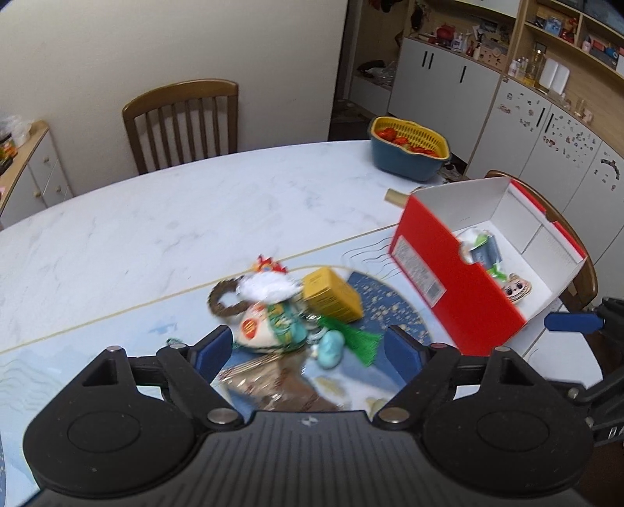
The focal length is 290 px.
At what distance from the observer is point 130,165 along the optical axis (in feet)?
3.391

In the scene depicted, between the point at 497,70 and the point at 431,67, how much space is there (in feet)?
2.002

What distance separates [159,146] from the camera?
1.005 meters

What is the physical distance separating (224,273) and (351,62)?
3.154m

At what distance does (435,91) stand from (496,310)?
2.381m

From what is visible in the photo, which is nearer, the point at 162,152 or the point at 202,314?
the point at 202,314

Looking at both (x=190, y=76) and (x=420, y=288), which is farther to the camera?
(x=190, y=76)

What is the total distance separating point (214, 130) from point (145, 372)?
46.63 inches

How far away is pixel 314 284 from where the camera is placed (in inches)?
11.74

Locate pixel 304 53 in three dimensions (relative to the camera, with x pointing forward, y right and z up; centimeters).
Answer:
(106.6, -2.0, 91.9)

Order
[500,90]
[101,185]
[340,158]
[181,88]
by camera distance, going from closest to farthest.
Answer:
[340,158]
[181,88]
[101,185]
[500,90]

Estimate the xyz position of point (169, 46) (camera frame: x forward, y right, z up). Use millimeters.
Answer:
(776, -520, 797)

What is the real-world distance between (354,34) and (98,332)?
3280 millimetres

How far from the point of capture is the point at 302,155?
1.934ft

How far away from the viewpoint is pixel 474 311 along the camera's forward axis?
0.290 m

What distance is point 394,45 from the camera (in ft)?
7.426

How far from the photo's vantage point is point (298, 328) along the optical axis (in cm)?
28.0

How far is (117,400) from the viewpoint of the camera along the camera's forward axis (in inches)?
2.20

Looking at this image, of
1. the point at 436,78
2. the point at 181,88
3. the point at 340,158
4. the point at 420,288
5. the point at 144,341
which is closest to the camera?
the point at 144,341

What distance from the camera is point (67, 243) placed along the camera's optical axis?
1.215 feet

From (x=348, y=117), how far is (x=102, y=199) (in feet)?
8.958

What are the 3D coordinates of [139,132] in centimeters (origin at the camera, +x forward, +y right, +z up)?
(90.8, -65.2, 48.9)
